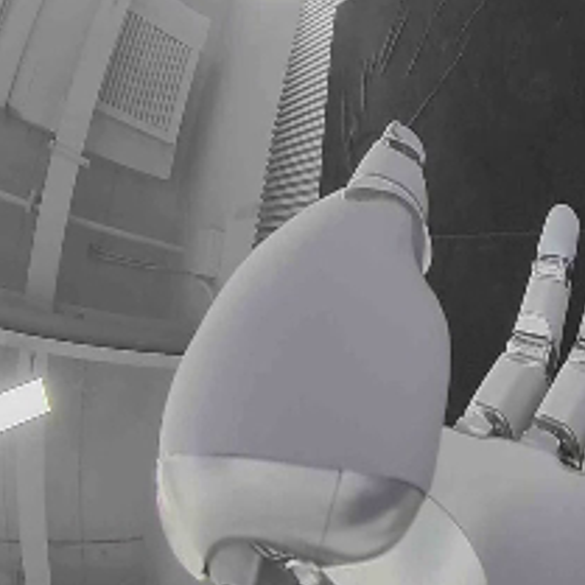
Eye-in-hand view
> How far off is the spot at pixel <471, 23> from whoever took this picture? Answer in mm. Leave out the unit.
798
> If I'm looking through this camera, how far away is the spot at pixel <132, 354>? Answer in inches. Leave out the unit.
75.3
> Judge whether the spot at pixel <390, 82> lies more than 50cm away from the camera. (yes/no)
Yes.
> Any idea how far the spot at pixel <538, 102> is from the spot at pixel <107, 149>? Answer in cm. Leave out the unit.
233.0
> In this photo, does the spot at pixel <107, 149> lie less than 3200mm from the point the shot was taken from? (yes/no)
Yes.
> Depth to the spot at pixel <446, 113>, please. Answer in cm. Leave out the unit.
84.8
